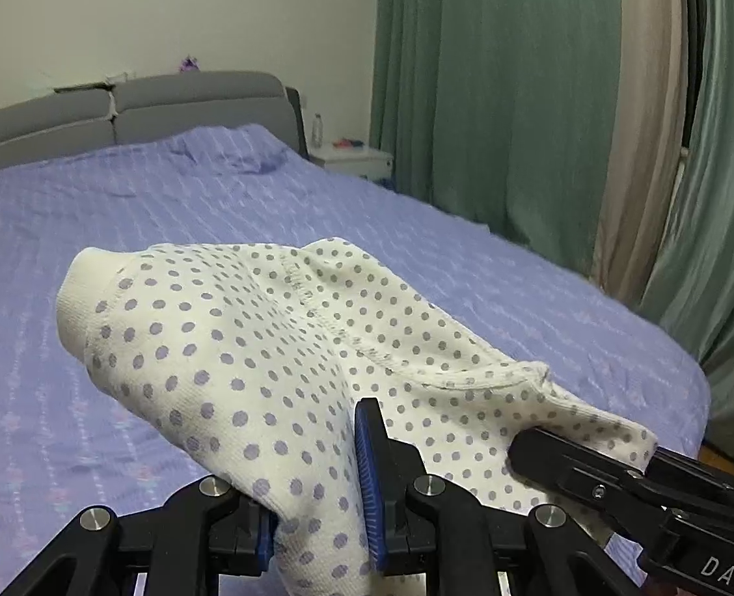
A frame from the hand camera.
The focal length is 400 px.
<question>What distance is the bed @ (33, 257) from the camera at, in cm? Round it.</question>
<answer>67cm</answer>
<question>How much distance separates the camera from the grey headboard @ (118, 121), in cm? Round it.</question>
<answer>136cm</answer>
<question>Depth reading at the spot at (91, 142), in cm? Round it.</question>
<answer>129cm</answer>
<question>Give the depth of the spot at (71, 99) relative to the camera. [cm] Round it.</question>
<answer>123cm</answer>
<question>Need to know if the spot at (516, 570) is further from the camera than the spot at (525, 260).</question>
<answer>nope</answer>
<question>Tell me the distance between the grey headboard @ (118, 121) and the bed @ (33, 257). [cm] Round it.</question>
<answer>102cm</answer>
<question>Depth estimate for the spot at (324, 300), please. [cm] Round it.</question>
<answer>18cm</answer>
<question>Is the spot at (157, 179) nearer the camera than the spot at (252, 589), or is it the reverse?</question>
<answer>the spot at (252, 589)</answer>
